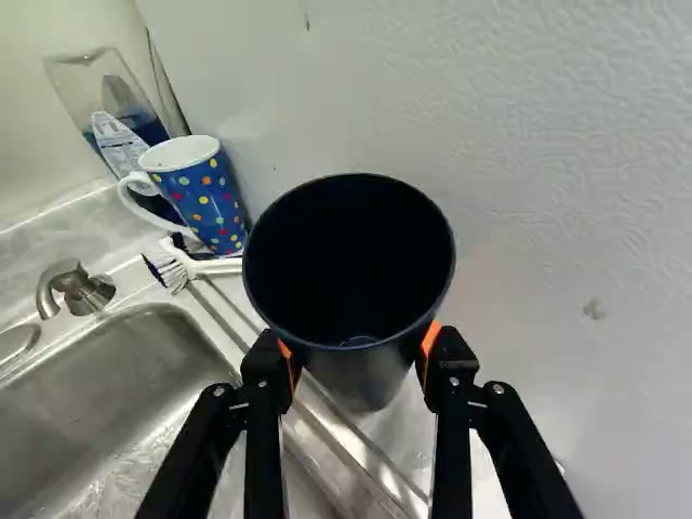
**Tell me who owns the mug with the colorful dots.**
The photo can't show who owns the mug.

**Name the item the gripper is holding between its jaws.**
A dark, empty cup

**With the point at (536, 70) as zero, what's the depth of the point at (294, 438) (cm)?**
Something like 13.9 centimetres.

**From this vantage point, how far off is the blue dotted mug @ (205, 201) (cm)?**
Depth: 31.4 centimetres.

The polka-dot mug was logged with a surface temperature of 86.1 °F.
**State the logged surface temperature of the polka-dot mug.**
86.1 °F

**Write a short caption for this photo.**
A gripper holds a dark cup beside a stainless steel sink, with a mug and a brush nearby.

